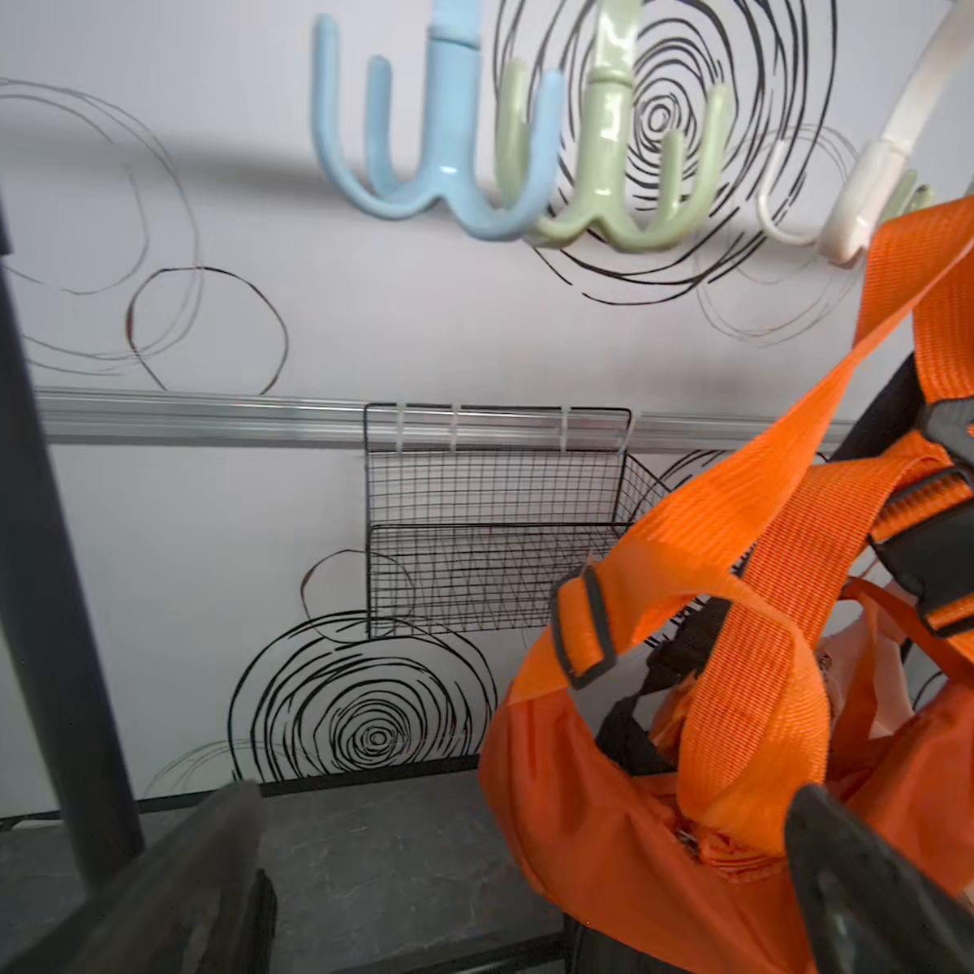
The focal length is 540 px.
Can you tell how far the black buckle at 945,549 is from the camera? Report lengths in centimetres. Round it. Number only.
22
Does the black buckle at 945,549 appear on the left or right relative to the tool tip?
right
